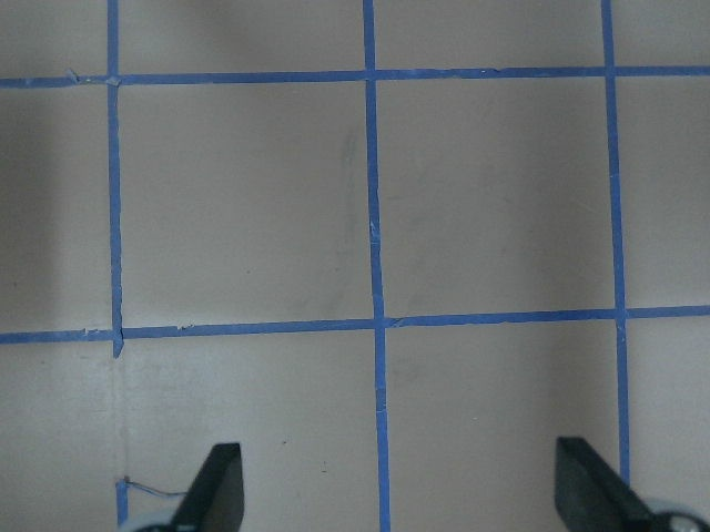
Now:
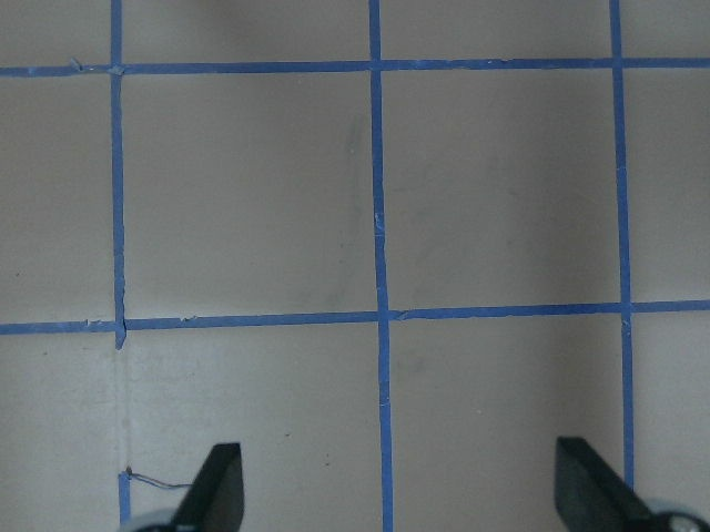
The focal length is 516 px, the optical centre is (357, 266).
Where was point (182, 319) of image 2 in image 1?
[179, 328]
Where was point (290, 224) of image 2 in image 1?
[286, 232]
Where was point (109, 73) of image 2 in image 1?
[106, 84]
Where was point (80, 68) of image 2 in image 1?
[77, 79]
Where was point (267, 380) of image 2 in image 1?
[264, 388]
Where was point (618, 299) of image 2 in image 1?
[613, 306]
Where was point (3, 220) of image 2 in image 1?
[1, 230]
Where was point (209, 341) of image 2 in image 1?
[206, 350]
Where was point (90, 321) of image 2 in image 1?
[87, 330]
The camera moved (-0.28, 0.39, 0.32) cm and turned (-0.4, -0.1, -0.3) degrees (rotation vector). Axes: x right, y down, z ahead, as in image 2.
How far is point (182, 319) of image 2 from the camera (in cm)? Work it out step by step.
Same point in image 1: (179, 328)
Lens distortion: small
Without the rotation = (179, 328) rotated by (0.4, 0.1, 0.3) degrees = (180, 323)
Shift in y = 323 - 319 = 4 px, too small to triangulate
Depth by eye ≈ 48.4 cm
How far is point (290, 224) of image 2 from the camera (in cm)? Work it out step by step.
Same point in image 1: (286, 232)
Lens distortion: small
Without the rotation = (286, 232) rotated by (0.4, 0.1, 0.3) degrees = (287, 228)
Shift in y = 228 - 224 = 4 px, too small to triangulate
Depth by eye ≈ 48.8 cm
